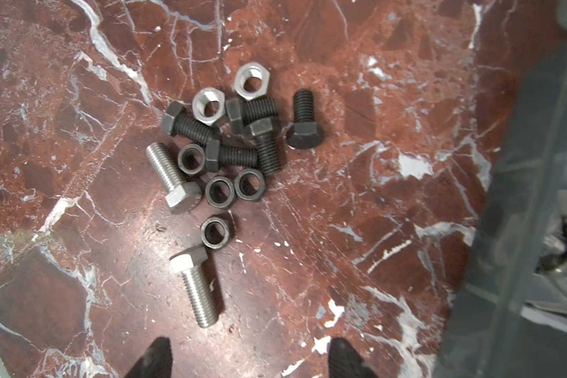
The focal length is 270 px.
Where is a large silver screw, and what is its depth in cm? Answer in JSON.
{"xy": [183, 196], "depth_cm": 17.7}
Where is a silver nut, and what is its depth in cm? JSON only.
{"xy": [210, 94], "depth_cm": 19.1}
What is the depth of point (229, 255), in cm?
19.4
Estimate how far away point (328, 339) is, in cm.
17.8
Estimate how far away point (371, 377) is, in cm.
7.2
